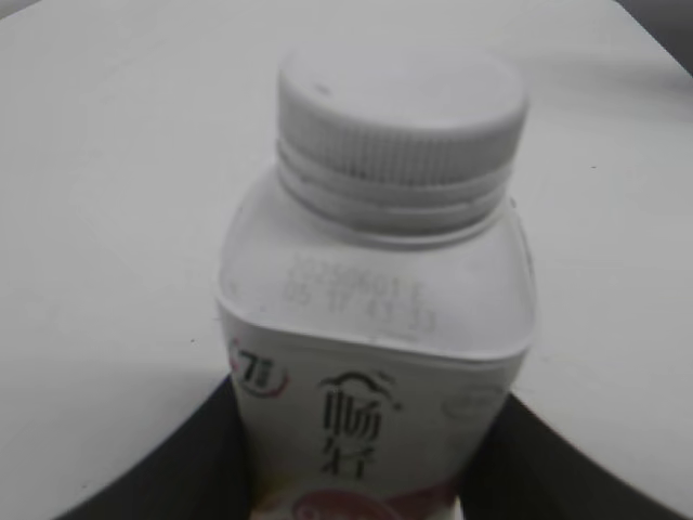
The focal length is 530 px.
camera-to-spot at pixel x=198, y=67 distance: 36 centimetres
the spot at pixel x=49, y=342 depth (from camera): 19 centimetres
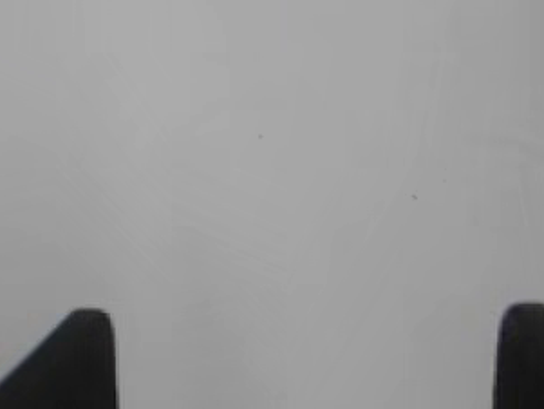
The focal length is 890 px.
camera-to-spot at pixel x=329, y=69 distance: 47 centimetres
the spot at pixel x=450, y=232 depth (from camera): 40 centimetres
